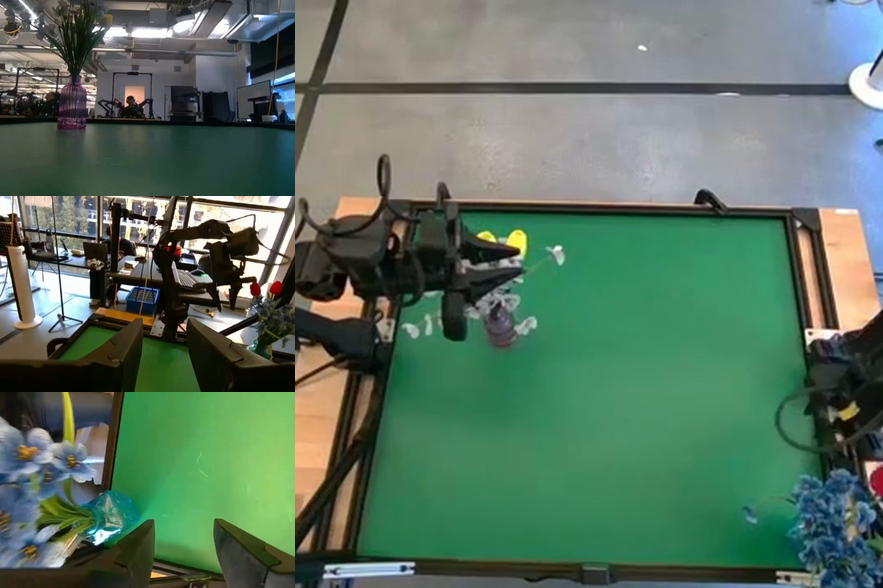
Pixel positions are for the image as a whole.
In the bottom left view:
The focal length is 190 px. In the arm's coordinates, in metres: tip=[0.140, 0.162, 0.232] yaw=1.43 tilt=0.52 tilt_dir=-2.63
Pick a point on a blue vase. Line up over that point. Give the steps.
Blue vase: pixel (111, 517)
Spot straight below the gripper: (217, 511)
Offset right in the image ≈ -0.137 m
Offset up in the image ≈ -0.005 m
Image right, in the arm's axes = (cos(yaw), sin(yaw)) = (cos(1.43), sin(1.43)) = (0.140, 0.990)
Image up, in the arm's axes = (-sin(yaw), cos(yaw)) = (-0.990, 0.140)
Move = offset right × image right + offset up × image up = -0.137 × (0.140, 0.990) + (-0.005) × (-0.990, 0.140) = (-0.014, -0.136) m
Goal = tip + move = (0.140, 0.162) + (-0.014, -0.136) = (0.126, 0.026) m
Length of the move = √((-0.014)² + (-0.136)²) = 0.137 m
Lined up to begin with (within 0.02 m)? 0.137 ≥ 0.02, so no
